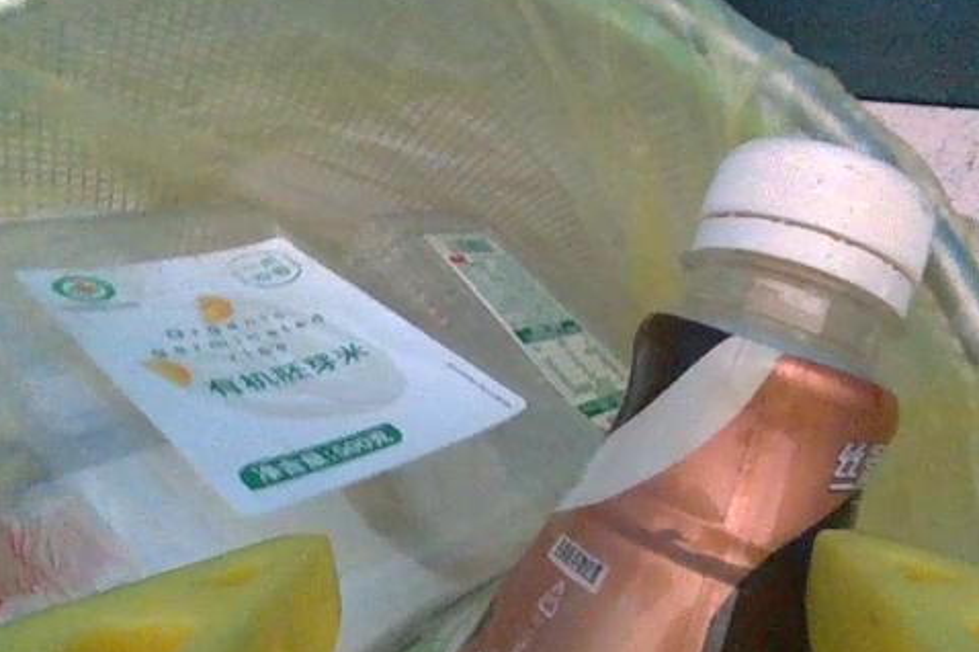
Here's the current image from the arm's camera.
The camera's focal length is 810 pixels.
(1) A tool is carried from the brown-labelled bottle located at <644, 630> straight over to the white cap located at <807, 204>. Does it head right or left in the picture?
Solution: Right.
(2) For the white cap located at <807, 204> to have a larger x coordinate than the brown-labelled bottle located at <644, 630>, which way must the x-axis increase across the image: right or left?
Solution: Right.
